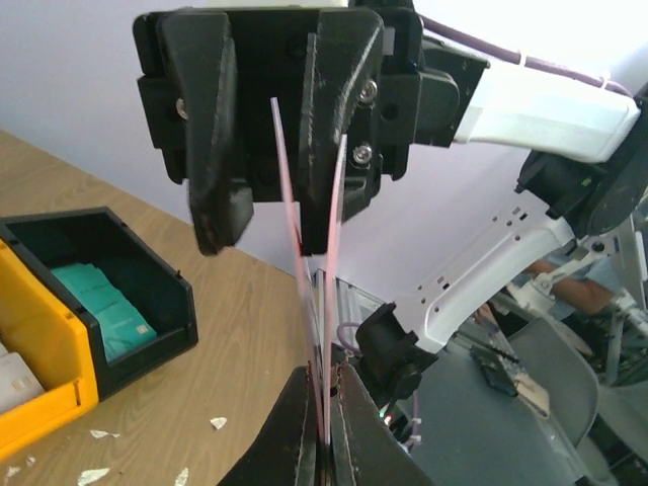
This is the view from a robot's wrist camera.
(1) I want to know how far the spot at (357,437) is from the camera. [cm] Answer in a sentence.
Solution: It's about 6.0cm away.
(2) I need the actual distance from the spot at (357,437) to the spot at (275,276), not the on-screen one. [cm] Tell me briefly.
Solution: About 62.8cm.
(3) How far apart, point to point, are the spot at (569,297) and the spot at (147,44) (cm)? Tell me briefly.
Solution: Straight line: 164.4cm.
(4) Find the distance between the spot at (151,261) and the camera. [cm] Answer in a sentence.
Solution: I'd estimate 42.5cm.
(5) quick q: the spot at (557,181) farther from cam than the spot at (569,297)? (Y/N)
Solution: N.
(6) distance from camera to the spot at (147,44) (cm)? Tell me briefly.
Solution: Maybe 13.5cm.
